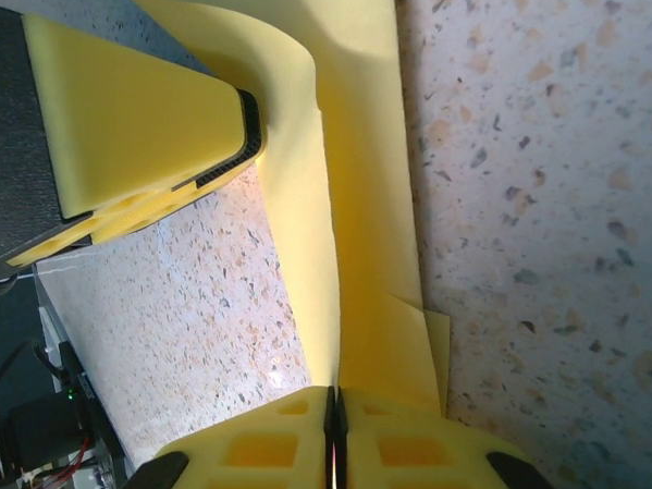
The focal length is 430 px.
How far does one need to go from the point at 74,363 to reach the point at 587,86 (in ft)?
1.738

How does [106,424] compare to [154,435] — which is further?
[106,424]

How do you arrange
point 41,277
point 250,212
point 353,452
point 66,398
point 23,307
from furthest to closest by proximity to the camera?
point 23,307 → point 41,277 → point 66,398 → point 250,212 → point 353,452

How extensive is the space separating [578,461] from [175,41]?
6.27 inches

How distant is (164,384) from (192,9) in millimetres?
191

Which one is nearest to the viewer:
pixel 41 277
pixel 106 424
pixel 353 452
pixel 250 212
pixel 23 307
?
pixel 353 452

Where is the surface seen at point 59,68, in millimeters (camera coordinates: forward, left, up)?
(73, 46, 30)

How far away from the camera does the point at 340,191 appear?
3.58 inches

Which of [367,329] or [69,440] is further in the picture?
[69,440]

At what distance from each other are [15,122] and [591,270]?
9.7cm

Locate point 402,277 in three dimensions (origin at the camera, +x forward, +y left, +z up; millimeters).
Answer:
(85, -15, -7)

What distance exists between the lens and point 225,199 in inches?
5.45

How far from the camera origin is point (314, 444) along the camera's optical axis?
0.213 feet

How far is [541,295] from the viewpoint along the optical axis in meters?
0.066

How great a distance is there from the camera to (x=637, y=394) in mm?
58

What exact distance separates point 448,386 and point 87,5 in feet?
0.791

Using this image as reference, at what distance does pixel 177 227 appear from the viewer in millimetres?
175

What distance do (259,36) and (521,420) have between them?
0.309ft

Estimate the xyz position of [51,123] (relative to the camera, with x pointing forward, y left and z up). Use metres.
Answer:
(0.075, 0.048, 0.021)

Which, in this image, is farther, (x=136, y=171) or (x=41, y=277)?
(x=41, y=277)

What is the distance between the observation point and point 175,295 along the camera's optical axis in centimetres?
19.1

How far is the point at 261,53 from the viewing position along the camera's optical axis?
9.7 centimetres

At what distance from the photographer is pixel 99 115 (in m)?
0.078
